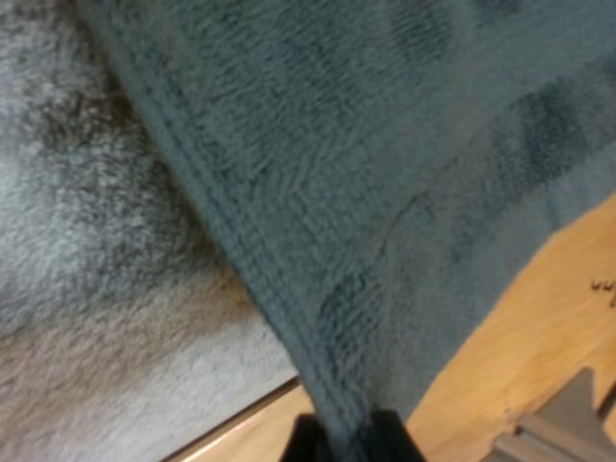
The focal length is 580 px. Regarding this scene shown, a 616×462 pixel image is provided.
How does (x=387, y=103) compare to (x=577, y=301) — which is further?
(x=577, y=301)

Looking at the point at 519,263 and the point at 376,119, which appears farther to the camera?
the point at 519,263

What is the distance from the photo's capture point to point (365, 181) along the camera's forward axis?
138 mm

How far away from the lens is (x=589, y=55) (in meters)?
0.174

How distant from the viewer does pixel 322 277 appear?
13.1 cm

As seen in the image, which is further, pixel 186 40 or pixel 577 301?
pixel 577 301

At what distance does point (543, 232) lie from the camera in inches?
7.12

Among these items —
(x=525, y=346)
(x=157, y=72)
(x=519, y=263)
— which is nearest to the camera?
(x=157, y=72)

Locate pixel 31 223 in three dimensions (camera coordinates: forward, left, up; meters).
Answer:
(0.144, 0.070, 0.004)

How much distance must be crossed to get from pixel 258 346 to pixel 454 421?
0.420 ft

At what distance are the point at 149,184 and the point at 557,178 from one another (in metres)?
0.119

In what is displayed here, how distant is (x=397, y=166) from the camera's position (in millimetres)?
144

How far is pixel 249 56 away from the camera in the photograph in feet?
0.392

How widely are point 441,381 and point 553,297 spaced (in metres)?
0.080

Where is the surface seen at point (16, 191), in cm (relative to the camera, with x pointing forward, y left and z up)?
(14.0, 7.2, 1.2)

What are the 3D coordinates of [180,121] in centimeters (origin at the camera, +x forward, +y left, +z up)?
(11.1, 2.6, 2.3)

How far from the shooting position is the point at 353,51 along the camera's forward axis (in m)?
0.133

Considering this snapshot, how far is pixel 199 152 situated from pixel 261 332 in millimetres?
97

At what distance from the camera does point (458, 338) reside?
0.559ft

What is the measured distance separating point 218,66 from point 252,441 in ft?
0.477

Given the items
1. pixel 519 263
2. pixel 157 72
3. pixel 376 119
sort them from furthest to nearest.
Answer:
pixel 519 263, pixel 376 119, pixel 157 72

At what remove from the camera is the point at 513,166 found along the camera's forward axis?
0.166 meters

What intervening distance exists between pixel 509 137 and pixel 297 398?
12.4 centimetres
